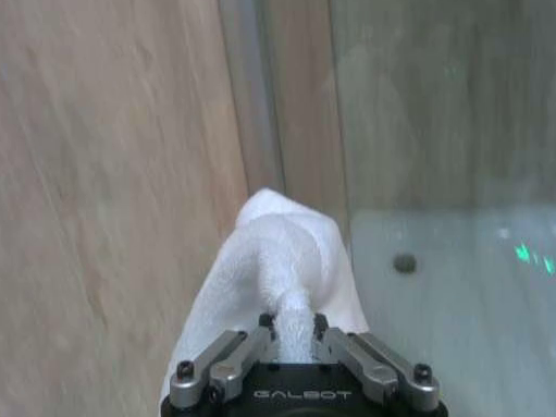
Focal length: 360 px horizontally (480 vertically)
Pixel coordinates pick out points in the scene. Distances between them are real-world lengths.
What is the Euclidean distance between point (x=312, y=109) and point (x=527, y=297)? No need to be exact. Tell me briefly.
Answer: About 30 cm, straight-line.
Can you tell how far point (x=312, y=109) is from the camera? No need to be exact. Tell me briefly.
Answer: Around 42 cm.
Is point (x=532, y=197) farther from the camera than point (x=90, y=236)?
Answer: Yes
